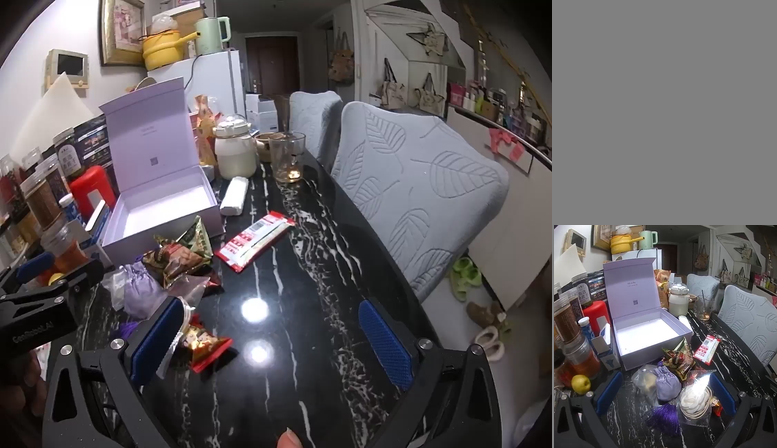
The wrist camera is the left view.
### How far away from the viewer does the red snack packet near (203, 344) sit? A rough figure will do.
19 cm.

### Depth estimate for the spot at pixel (170, 274), please. A rough figure will do.
26 cm.

### 8.9 cm: is the spot at pixel (289, 361) farther than that from the camera?
Yes.

